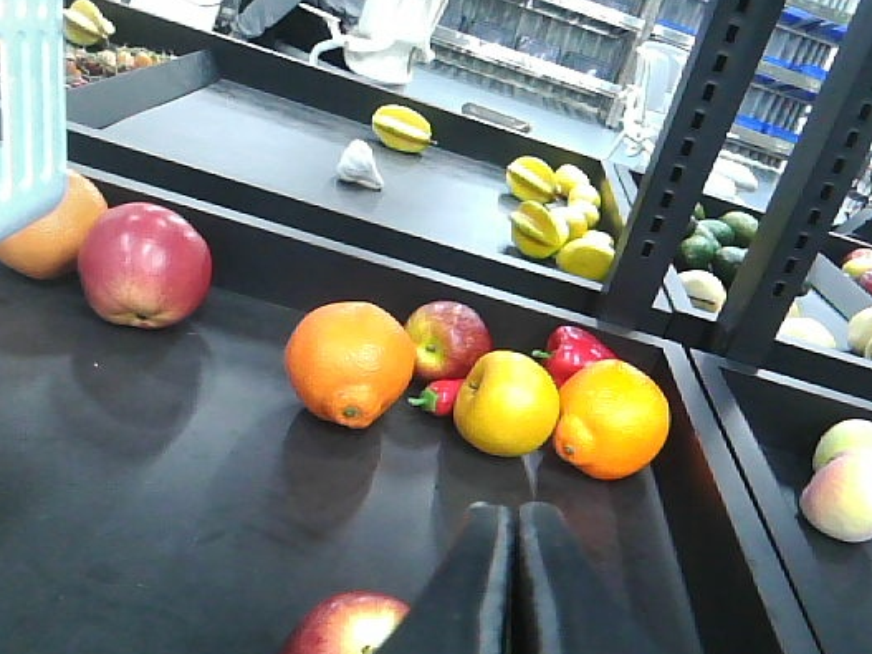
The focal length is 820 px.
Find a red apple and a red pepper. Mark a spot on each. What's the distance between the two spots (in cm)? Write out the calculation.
Red apple: at (143, 255), depth ≈ 62.2 cm
Red pepper: at (573, 346), depth ≈ 74.1 cm
Offset across the image ≈ 34.0 cm
Depth offset = 74.1 - 62.2 = 11.9 cm
Distance = sqrt(offset across the image^2 + depth offset^2) = sqrt(34.0^2 + 11.9^2) = 36.0 cm
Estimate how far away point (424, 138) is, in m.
1.420
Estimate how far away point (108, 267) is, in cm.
62.0
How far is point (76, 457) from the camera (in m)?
0.510
